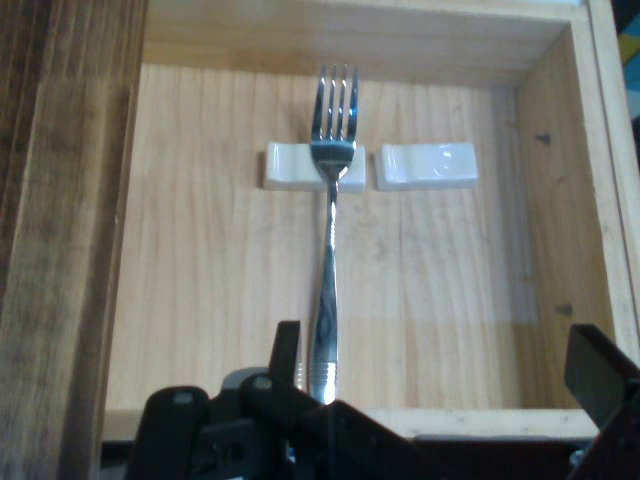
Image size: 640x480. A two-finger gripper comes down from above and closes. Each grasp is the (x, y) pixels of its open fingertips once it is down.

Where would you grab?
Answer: [[420, 139], [428, 201]]

